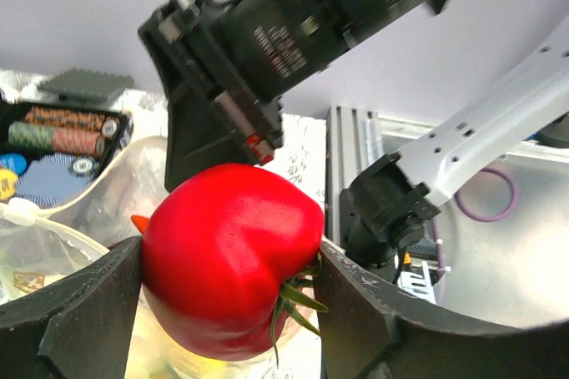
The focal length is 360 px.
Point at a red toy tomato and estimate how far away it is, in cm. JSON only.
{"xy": [234, 229], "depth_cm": 12.3}
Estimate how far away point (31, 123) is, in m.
0.55
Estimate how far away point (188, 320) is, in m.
0.12
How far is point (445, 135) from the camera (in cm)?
35.2
